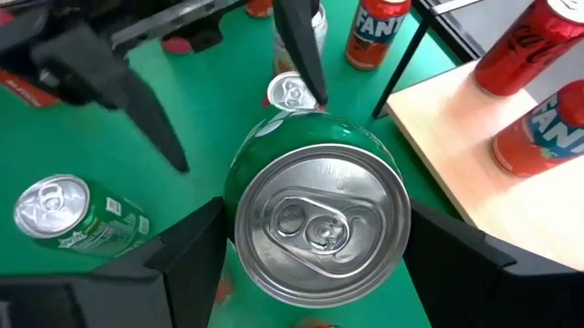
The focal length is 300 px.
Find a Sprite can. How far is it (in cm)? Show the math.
Pixel: (315, 196)
Edges: (235, 233), (400, 178)
Apparent size = √((400 − 235)² + (233 − 178)²) = 174 px
Real size ≈ 5.1 cm
Depth = focal length × real size / apparent size = 300 × 5.1 / 174 = 8.8 cm
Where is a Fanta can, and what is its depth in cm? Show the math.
Pixel: (540, 141)
Edges: (532, 110), (567, 161)
Apparent size = √((567 − 532)² + (161 − 110)²) = 62 px
Real size ≈ 6.2 cm
Depth = focal length × real size / apparent size = 300 × 6.2 / 62 = 30.0 cm
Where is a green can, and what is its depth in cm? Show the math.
Pixel: (76, 218)
Edges: (76, 252), (88, 179)
Apparent size = √((88 − 76)² + (252 − 179)²) = 74 px
Real size ≈ 6.3 cm
Depth = focal length × real size / apparent size = 300 × 6.3 / 74 = 25.5 cm
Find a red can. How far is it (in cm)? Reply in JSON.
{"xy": [546, 31], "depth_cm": 31.3}
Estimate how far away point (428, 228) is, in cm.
8.2
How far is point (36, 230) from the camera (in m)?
0.228
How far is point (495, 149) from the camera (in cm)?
36.0
